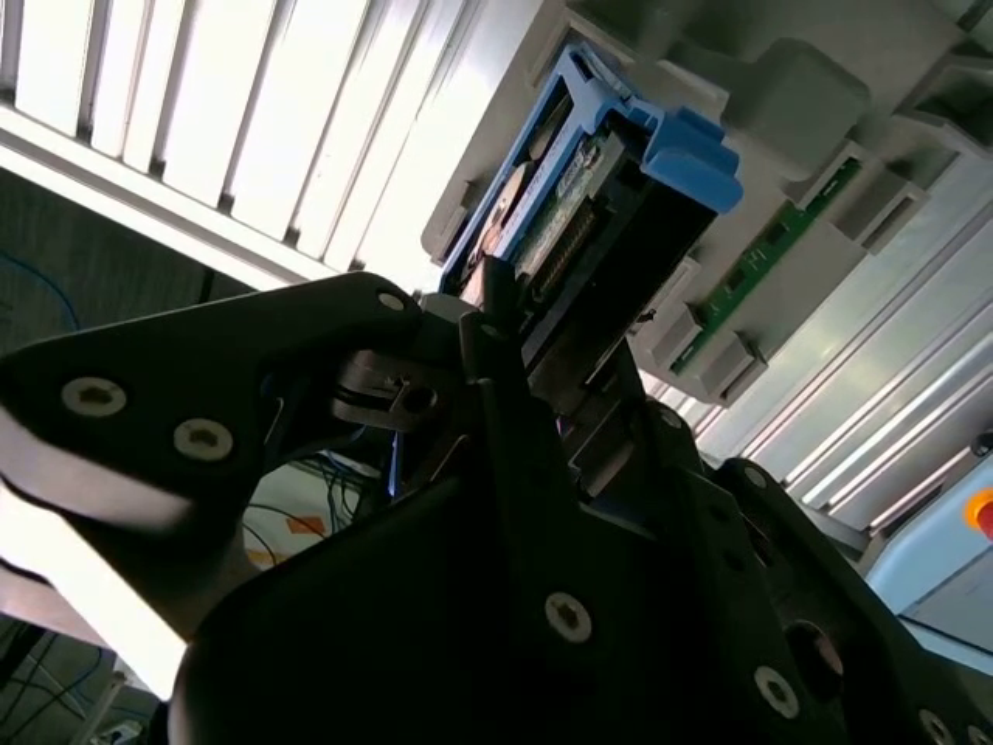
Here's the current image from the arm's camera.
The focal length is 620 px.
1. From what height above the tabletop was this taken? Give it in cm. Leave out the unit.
32.8
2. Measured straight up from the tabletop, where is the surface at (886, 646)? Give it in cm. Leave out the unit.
26.9
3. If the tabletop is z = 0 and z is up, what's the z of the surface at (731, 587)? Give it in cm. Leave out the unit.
27.3
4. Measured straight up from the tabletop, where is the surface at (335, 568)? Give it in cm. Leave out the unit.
28.4
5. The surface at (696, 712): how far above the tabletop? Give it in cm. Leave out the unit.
28.8
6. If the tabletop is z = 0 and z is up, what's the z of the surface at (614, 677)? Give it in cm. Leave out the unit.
28.8
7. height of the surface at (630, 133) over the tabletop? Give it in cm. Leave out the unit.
18.6
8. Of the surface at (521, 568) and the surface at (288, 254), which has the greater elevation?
surface at (521, 568)
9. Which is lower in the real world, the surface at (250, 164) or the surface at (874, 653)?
surface at (250, 164)
